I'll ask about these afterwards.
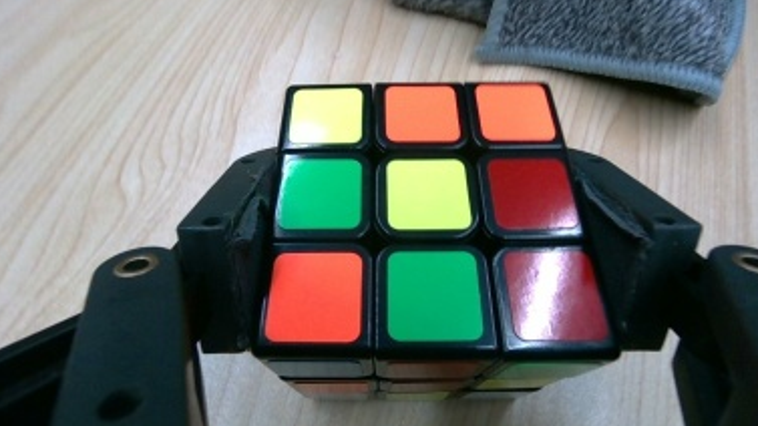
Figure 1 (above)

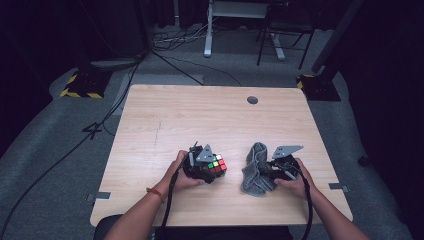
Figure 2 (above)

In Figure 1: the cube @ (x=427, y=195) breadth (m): 0.06
